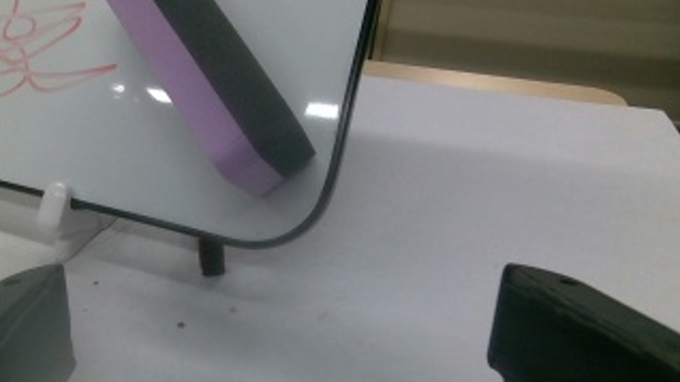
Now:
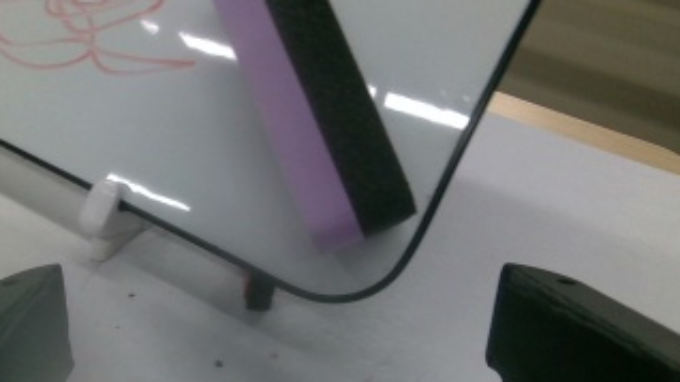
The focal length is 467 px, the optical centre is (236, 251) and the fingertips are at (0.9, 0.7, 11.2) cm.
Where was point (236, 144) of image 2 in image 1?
[160, 127]
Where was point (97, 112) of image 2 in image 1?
[39, 127]
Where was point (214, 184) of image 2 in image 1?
[148, 166]
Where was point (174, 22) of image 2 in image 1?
[93, 36]
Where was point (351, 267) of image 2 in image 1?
[281, 211]
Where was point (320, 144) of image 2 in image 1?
[217, 102]
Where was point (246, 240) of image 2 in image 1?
[185, 208]
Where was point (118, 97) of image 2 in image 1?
[56, 110]
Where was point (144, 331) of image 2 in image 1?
[110, 310]
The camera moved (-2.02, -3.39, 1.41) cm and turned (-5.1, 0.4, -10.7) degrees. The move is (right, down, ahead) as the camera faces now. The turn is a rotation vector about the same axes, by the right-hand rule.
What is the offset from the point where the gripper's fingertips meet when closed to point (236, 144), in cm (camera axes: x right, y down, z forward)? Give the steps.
In image 1: (160, 127)
Lens distortion: small
Corrected for the turn = (160, 127) rotated by (5.1, -0.4, 10.7) degrees = (183, 69)
Shift in y = 69 - 144 = -75 px
Pixels from centre = 69 - 251 = -182 px
Depth = (focal length * move down - pixels from centre * move ahead) / shift = (467 * (-3.39) - (-182) * 1.41) / (-75) = (-1583.13 - (-256.62)) / (-75) = -1326.51 / (-75) = 17.7 cm
Right of the camera = (x - centre x) * depth / focal length = (236 - 236) * 17.7 / 467 = 0.0 cm
Down from the camera = (y - centre y) * depth / focal length = (144 - 251) * 17.7 / 467 = -4.1 cm
Offset = (right, down, depth) - fingertips = (0.0, -4.1, 17.7) - (0.9, 0.7, 11.2) = (-0.9, -4.8, 6.5) cm
Would the fingertips close on that exact spot? no
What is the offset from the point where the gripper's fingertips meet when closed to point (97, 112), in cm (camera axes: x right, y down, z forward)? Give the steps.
In image 1: (39, 127)
Lens distortion: small
Corrected for the turn = (39, 127) rotated by (5.1, -0.4, 10.7) degrees = (60, 45)
Shift in y = 45 - 112 = -67 px
Pixels from centre = 45 - 251 = -206 px
Depth = (focal length * move down - pixels from centre * move ahead) / shift = (467 * (-3.39) - (-206) * 1.41) / (-67) = (-1583.13 - (-290.46)) / (-67) = -1292.67 / (-67) = 19.3 cm
Right of the camera = (x - centre x) * depth / focal length = (97 - 236) * 19.3 / 467 = -5.7 cm
Down from the camera = (y - centre y) * depth / focal length = (112 - 251) * 19.3 / 467 = -5.7 cm
Offset = (right, down, depth) - fingertips = (-5.7, -5.7, 19.3) - (0.9, 0.7, 11.2) = (-6.6, -6.4, 8.1) cm
Would the fingertips close on that exact spot? no
